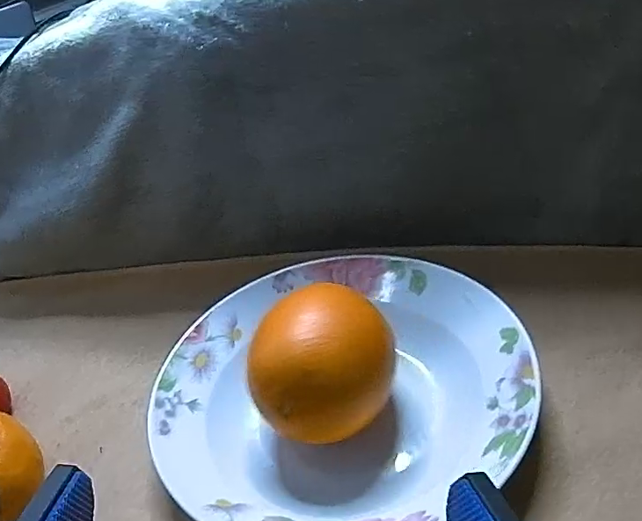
depth to the spot at (x=535, y=272): 29.7 cm
the spot at (x=239, y=401) depth from viewpoint: 26.3 cm
which farther the spot at (x=399, y=394) vs the flowered plate at pixel (x=517, y=430): The spot at (x=399, y=394)
